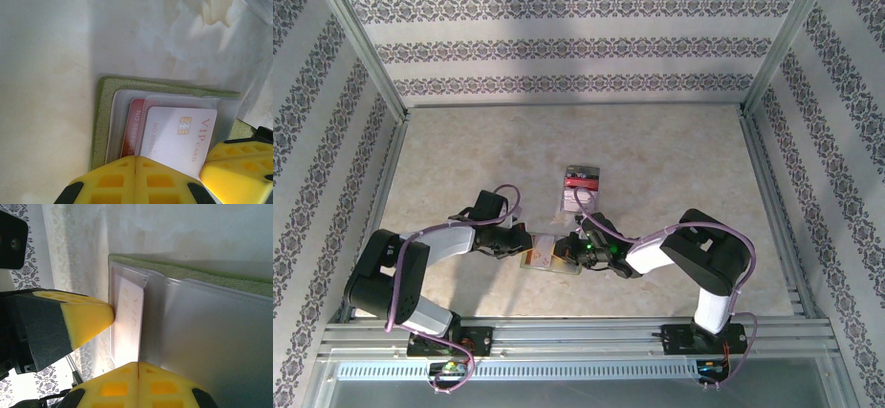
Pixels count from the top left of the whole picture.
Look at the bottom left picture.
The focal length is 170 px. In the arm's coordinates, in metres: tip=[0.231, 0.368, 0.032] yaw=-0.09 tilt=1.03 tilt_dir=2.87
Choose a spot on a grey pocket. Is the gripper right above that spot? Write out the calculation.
Grey pocket: pixel (213, 331)
Going straight down, the gripper lands at: (162, 361)
Error right in the picture ≈ 0.028 m
Error up in the picture ≈ 0.030 m
Picture right, in the arm's axes = (cos(yaw), sin(yaw)) = (cos(-0.09), sin(-0.09)) = (0.996, -0.090)
Picture up, in the arm's axes = (-sin(yaw), cos(yaw)) = (0.090, 0.996)
Move = error right × picture right + error up × picture up = 0.028 × (0.996, -0.090) + 0.030 × (0.090, 0.996) = (0.031, 0.027) m
Target = tip + move = (0.231, 0.368) + (0.031, 0.027) = (0.262, 0.395) m
Distance to move = √(0.031² + 0.027²) = 0.041 m
Lined up (within 0.02 m)? 0.041 ≥ 0.02, so no
